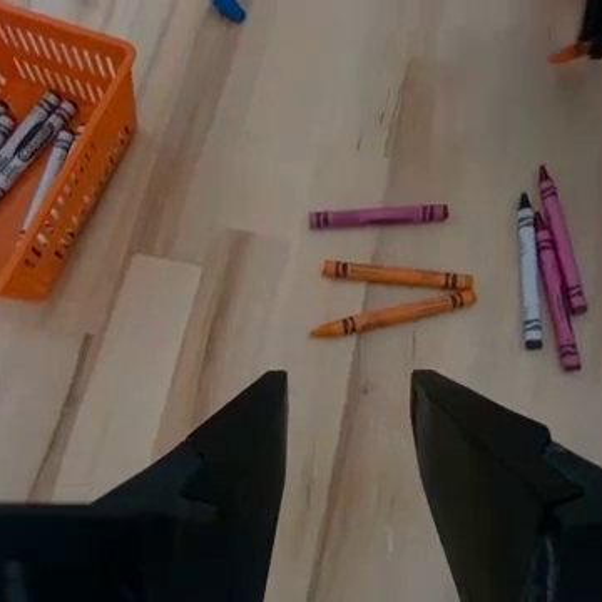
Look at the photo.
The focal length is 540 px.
(1) How far do I shift left or right to line up with the orange crayon @ (390, 316) (millimeters)?
Solution: Right by 33 millimetres.
(2) left or right to line up w/ the grey-white crayon @ (527, 233)?
Solution: Right.
(3) I want to know how far the grey-white crayon @ (527, 233) is from the camera. I need it in millimeters.
Solution: 305 millimetres.
(4) How far ahead along the tool axis is the orange crayon @ (390, 316) from the TCP (millimeters)?
Solution: 177 millimetres.
